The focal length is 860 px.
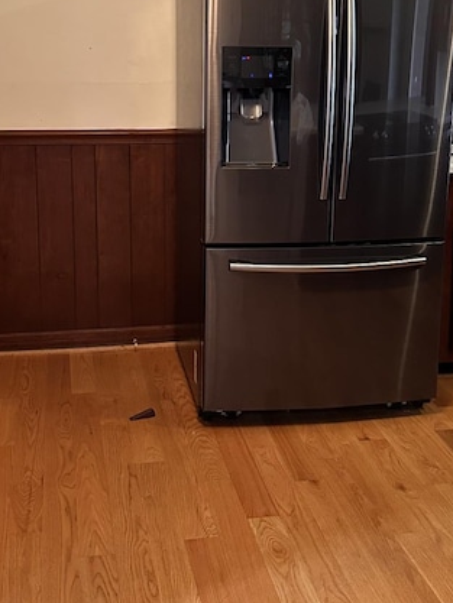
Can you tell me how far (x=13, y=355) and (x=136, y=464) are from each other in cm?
118

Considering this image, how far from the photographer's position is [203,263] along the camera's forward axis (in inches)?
122

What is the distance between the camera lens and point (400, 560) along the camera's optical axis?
2485mm

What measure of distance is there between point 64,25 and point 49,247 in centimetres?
98

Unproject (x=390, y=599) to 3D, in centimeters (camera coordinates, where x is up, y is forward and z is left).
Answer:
(-76, 233, -42)

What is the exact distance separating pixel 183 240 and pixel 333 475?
3.87 ft

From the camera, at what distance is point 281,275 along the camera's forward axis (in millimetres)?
3078

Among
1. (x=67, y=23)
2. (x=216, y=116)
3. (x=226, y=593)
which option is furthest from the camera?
(x=67, y=23)

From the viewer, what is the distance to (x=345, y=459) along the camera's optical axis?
120 inches

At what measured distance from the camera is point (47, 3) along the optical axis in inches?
139

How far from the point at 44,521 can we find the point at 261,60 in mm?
1629

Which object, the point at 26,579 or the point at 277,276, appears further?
the point at 277,276

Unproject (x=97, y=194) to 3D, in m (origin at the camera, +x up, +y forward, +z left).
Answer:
(0.48, 3.82, 0.58)

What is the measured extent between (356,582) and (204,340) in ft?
3.47

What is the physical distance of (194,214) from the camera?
3.24 m

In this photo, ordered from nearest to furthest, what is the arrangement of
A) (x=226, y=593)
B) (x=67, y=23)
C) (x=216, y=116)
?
(x=226, y=593) → (x=216, y=116) → (x=67, y=23)

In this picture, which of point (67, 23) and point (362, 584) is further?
point (67, 23)

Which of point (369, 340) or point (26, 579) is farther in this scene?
point (369, 340)

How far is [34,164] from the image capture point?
372 cm

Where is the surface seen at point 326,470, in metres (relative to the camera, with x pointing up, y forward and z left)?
(-0.56, 2.96, -0.33)

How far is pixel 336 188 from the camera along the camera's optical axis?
3022mm

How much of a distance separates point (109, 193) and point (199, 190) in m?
0.83

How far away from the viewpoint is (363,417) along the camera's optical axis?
3364 mm
